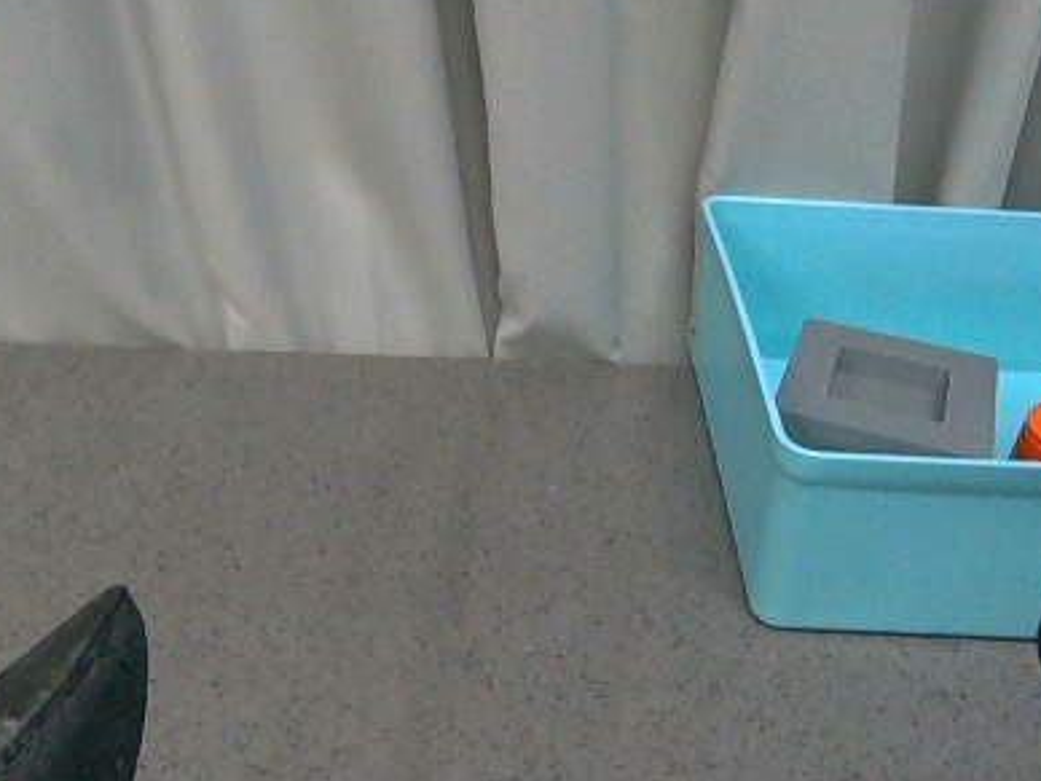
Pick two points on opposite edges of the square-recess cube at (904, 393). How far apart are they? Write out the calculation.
Physical span ~ 9.4 cm
Opposite edges: (784, 379), (994, 405)
Span in the image = sqrt((994 - 784)**2 + (405 - 379)**2) = 212 px
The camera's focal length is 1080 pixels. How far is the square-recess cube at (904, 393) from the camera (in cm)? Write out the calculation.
Distance = focal length * physical span / span in the image = 1080 * 9.4 / 212 = 47.9 cm
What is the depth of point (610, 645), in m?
0.459
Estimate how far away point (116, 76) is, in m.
0.574
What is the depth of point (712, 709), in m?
0.431
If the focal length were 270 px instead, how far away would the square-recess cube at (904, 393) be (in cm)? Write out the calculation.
Distance = focal length * physical span / span in the image = 270 * 9.4 / 212 = 12.0 cm
